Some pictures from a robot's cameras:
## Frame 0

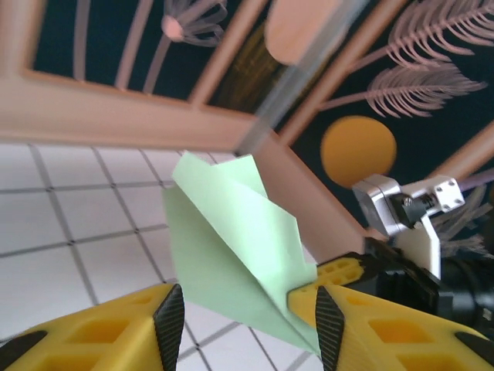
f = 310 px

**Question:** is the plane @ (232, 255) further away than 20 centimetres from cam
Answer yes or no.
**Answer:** yes

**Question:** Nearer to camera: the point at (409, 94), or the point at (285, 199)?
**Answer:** the point at (409, 94)

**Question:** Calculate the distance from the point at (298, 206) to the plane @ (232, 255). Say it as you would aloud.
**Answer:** sixty-two centimetres

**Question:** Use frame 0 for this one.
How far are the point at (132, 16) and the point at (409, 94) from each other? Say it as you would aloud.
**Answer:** fifty-eight centimetres

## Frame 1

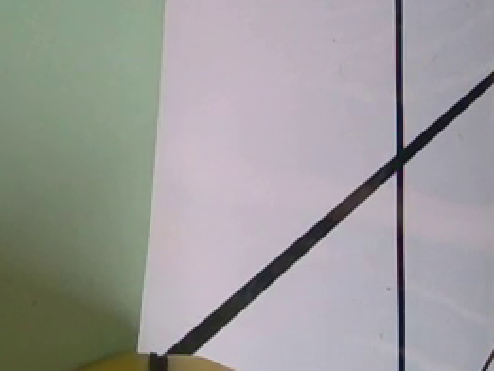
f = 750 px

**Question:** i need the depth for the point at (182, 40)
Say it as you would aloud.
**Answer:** ten centimetres

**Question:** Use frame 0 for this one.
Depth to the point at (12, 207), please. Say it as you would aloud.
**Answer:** forty centimetres

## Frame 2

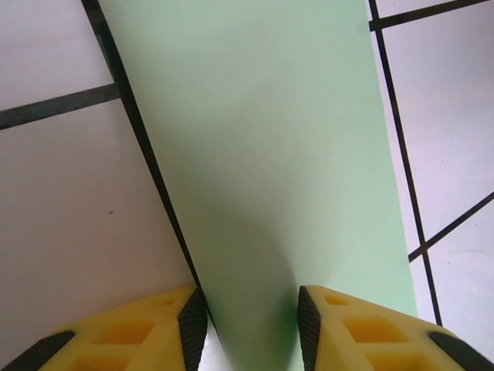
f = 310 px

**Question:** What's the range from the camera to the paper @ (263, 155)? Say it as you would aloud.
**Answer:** ten centimetres

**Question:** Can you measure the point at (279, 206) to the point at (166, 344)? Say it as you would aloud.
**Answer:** five centimetres

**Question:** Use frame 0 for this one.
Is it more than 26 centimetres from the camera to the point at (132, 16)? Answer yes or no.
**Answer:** yes

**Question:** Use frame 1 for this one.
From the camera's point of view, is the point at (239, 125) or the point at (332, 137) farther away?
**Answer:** the point at (332, 137)

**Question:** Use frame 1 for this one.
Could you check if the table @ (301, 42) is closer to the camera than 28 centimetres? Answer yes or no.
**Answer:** yes

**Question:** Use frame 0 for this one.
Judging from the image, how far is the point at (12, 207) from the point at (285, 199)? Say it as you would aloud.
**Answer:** sixty-three centimetres

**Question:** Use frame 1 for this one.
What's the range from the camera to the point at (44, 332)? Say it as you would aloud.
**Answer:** nine centimetres

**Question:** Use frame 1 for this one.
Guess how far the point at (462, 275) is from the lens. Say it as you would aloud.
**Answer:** twenty-three centimetres

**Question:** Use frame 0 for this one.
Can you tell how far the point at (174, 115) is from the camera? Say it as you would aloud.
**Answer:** sixty-eight centimetres

